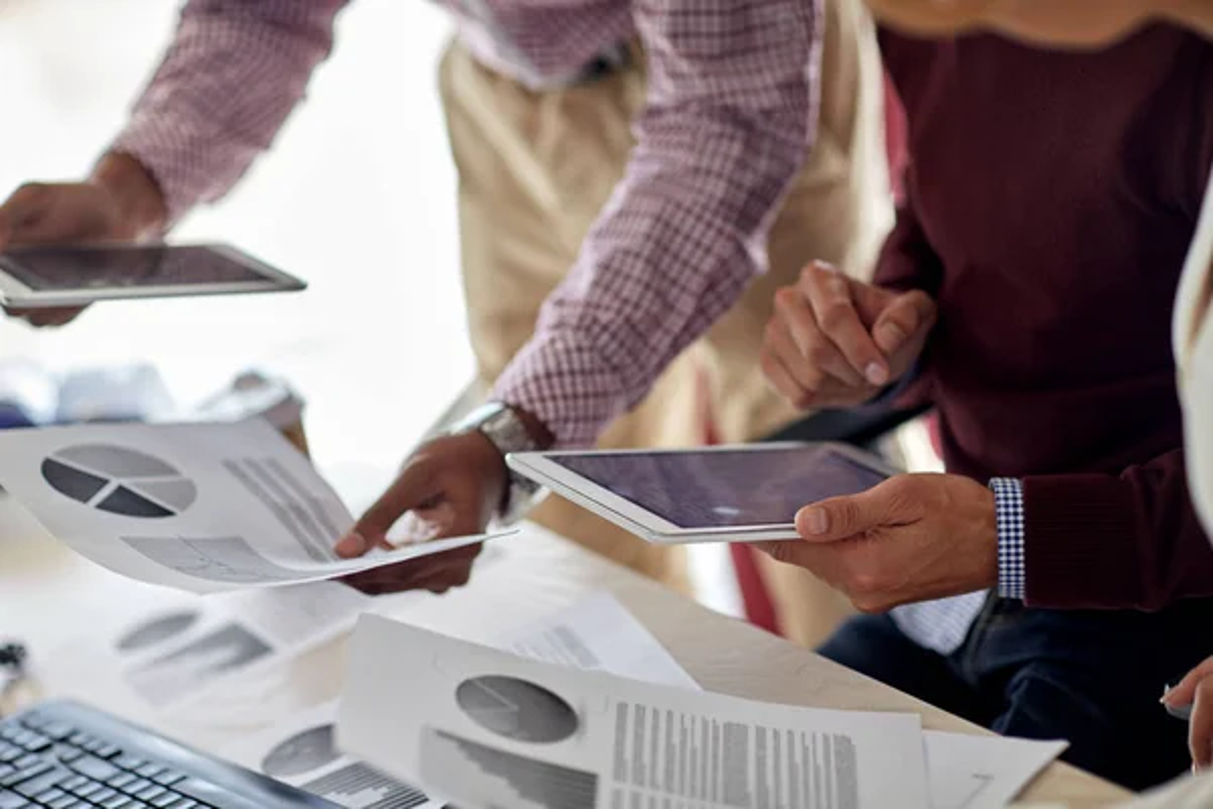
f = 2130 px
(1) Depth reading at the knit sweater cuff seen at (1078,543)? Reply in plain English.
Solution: Around 4 ft.
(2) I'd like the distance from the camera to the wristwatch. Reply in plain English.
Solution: Depth: 5 ft.
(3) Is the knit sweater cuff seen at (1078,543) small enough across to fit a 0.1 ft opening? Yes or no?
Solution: No.
